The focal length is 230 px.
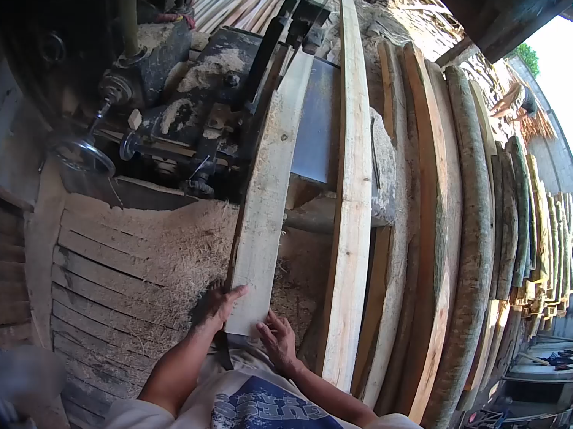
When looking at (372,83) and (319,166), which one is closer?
(319,166)

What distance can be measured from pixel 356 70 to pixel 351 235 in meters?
0.789

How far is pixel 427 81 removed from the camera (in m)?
1.295

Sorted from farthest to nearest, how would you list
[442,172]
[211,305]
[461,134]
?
[461,134] > [442,172] > [211,305]

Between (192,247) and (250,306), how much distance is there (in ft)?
2.585

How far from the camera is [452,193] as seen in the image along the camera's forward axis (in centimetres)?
115.8

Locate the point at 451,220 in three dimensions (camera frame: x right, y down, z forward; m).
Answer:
(0.959, 0.036, 1.122)

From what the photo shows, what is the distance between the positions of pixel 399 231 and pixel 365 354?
23.62 inches

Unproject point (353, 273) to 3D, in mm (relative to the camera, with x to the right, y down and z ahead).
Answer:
(207, 183, 694)

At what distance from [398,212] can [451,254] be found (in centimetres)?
44.3

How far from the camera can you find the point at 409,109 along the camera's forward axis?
1329mm

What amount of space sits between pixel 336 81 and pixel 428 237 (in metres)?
0.861

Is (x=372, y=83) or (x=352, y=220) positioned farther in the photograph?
(x=372, y=83)

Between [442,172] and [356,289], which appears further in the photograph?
[442,172]

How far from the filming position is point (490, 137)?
1.283 m

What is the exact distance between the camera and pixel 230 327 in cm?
52.9

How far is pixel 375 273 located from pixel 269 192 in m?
0.688

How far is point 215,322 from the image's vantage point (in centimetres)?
48.2

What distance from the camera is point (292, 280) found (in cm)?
144.8

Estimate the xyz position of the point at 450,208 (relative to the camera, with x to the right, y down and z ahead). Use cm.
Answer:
(97.2, -3.9, 114.1)

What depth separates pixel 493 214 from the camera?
1.116m

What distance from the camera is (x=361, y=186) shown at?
77.4cm

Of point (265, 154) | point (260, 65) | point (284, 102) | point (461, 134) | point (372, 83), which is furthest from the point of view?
point (372, 83)
